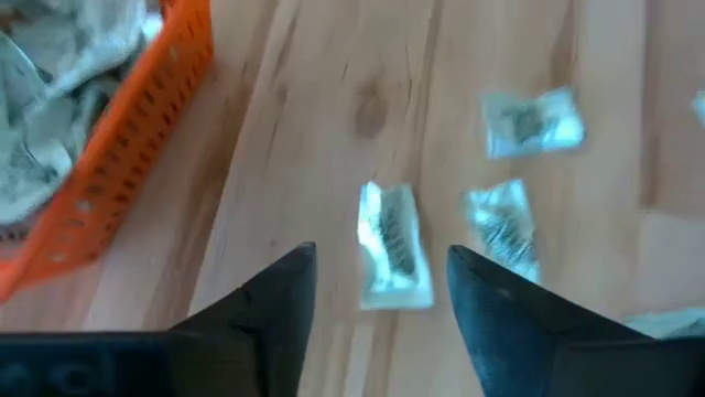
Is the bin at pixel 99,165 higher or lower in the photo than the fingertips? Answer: Higher.
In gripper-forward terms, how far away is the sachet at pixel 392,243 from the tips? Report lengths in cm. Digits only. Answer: 6.2
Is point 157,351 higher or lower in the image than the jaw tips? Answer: Lower.
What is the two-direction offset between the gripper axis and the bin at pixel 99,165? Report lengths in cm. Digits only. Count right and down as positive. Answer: -10.6, -2.3
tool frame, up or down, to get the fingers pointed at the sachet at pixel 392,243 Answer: down
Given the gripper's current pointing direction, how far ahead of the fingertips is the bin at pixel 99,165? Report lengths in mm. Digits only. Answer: 32
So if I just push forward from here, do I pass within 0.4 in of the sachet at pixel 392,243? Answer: No.
